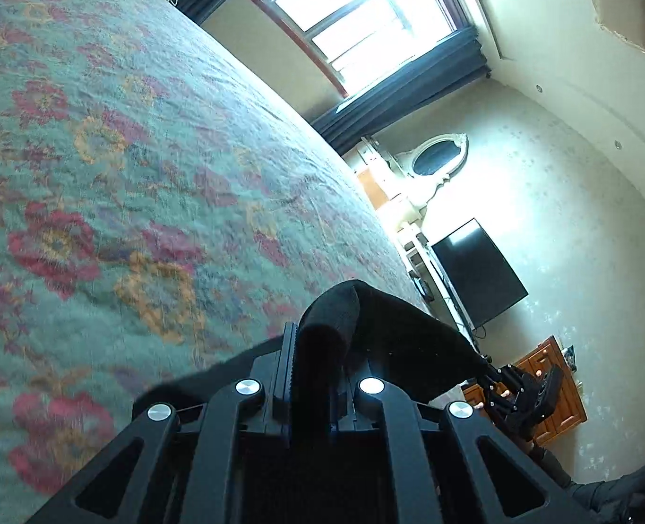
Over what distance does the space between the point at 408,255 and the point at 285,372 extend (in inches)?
99.68

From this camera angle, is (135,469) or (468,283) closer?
(135,469)

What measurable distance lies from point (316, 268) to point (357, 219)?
637 millimetres

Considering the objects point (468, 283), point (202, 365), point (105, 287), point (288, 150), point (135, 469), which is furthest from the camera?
point (468, 283)

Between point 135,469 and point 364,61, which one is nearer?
point 135,469

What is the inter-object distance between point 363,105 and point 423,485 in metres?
3.566

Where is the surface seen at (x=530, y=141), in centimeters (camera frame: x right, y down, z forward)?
(231.9, -131.3, 237.4)

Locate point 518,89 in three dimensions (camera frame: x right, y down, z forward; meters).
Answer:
(2.631, -2.250, 2.642)

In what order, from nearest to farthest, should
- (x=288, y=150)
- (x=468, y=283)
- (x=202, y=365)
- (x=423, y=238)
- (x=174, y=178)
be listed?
(x=202, y=365)
(x=174, y=178)
(x=288, y=150)
(x=468, y=283)
(x=423, y=238)

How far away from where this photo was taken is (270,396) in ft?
0.274

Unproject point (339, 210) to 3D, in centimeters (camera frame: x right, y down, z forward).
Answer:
(5.5, -16.3, 91.9)

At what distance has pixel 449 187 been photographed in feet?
9.435

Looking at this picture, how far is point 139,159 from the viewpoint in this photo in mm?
259

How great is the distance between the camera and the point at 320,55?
2.670 meters

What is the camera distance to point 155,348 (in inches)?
6.91

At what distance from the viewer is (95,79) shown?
233mm

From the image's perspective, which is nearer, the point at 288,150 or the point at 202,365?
the point at 202,365

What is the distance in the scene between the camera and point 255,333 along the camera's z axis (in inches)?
10.95

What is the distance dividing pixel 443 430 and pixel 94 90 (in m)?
0.443

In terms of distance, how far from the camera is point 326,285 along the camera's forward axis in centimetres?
48.7

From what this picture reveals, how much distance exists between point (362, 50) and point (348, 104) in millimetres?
746

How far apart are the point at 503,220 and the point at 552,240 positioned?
21.62 inches

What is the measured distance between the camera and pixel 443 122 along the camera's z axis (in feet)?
10.675
